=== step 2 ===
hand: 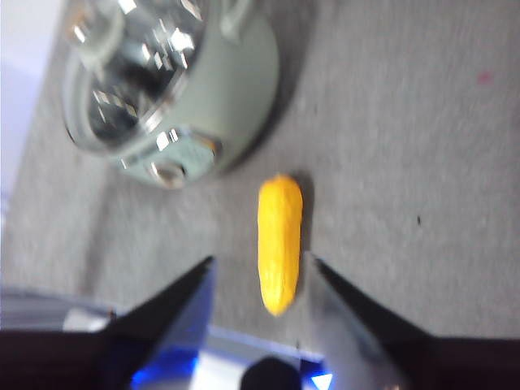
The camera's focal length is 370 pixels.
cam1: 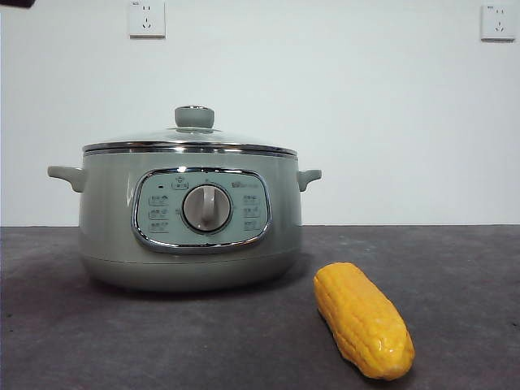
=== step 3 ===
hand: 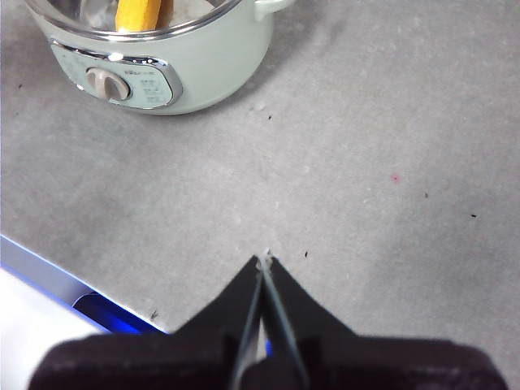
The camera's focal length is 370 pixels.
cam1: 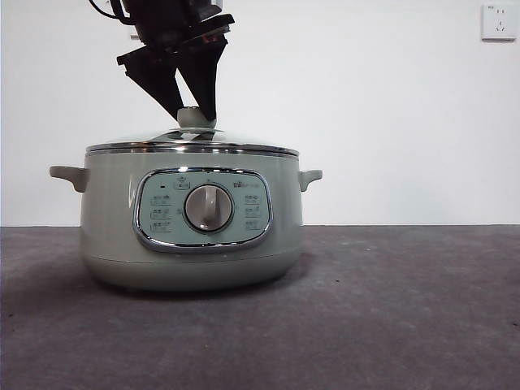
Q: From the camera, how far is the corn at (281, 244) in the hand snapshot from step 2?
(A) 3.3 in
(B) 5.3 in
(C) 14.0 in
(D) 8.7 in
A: C
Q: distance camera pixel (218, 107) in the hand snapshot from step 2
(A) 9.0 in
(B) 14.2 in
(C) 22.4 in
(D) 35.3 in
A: B
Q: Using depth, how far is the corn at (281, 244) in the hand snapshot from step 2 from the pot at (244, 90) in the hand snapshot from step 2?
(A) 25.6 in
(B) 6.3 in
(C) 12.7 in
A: B
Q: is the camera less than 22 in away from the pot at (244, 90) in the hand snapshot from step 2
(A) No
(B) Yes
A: B
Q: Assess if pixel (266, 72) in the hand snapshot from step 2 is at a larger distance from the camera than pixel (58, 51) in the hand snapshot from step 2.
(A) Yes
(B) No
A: B
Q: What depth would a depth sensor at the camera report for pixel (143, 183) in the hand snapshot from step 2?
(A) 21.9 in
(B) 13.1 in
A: A
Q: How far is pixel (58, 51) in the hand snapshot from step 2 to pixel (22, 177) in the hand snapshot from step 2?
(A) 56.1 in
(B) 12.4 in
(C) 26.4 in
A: B
